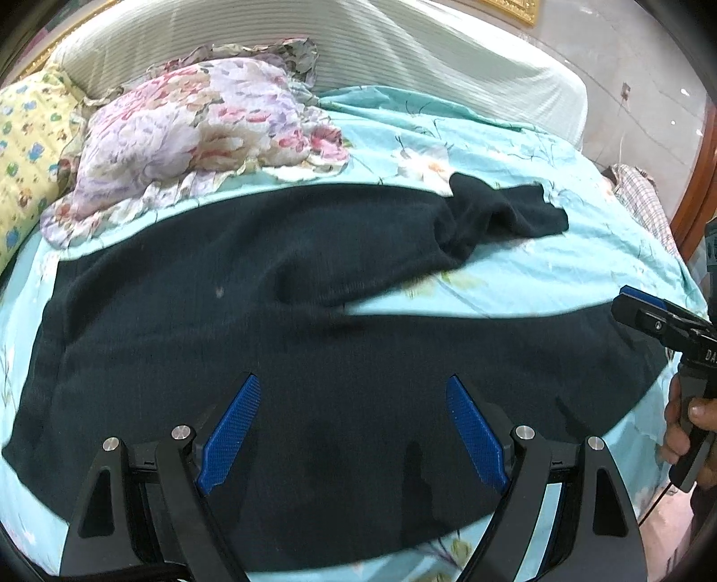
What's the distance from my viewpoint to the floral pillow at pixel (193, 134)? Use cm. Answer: That's 25.8cm.
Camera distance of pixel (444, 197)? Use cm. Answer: 31.4cm, roughly.
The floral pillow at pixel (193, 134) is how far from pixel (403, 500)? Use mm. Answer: Straight line: 413mm.
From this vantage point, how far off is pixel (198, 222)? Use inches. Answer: The camera is 8.9in from pixel (198, 222).
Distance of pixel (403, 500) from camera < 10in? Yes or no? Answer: yes
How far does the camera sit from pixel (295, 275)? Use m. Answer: Its depth is about 0.200m.
